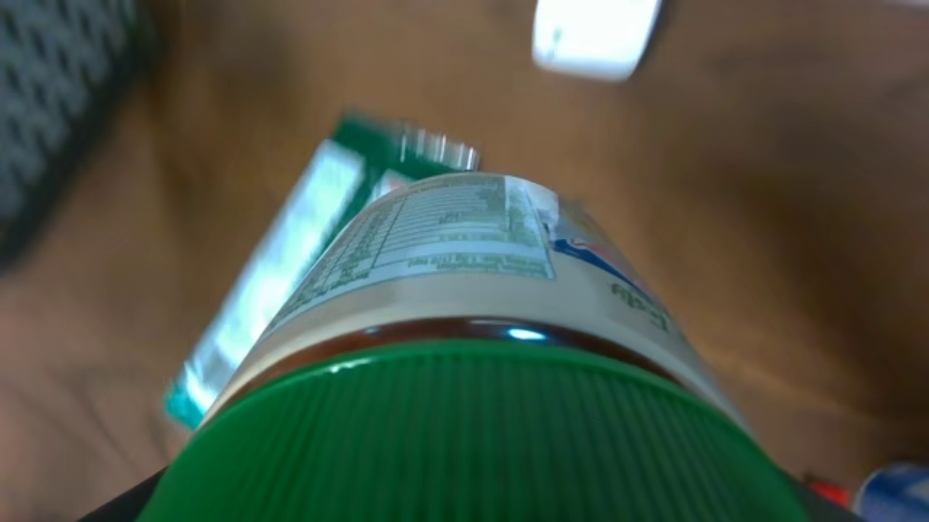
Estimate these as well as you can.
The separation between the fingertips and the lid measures 5 cm.
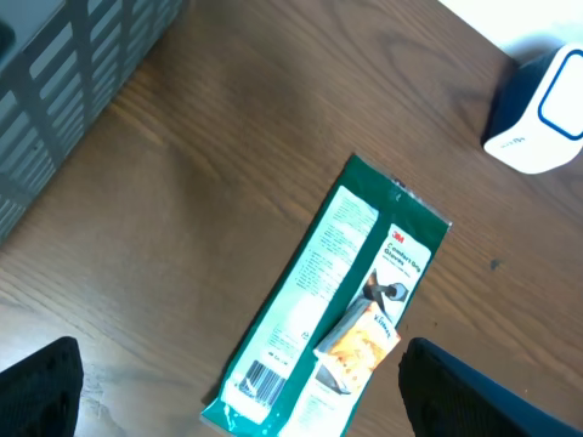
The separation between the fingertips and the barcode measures 29 cm.
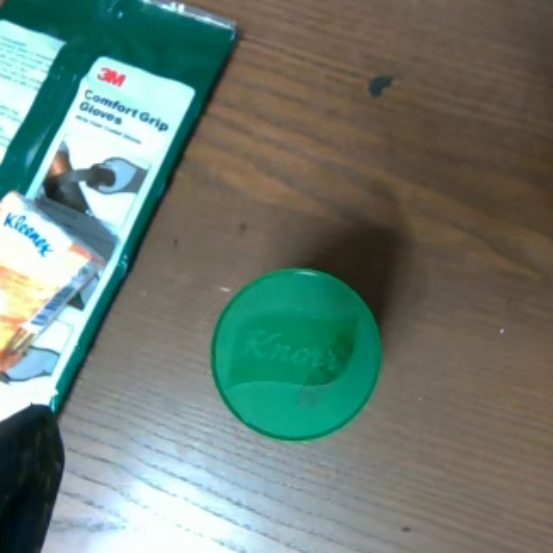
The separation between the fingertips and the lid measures 12 cm.
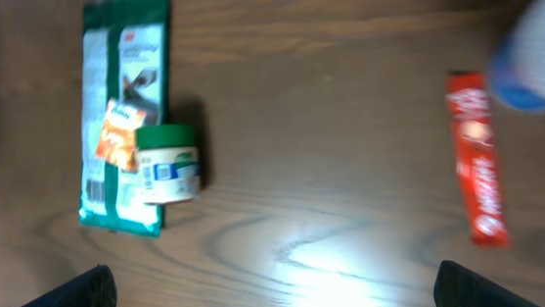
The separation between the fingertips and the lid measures 27 cm.
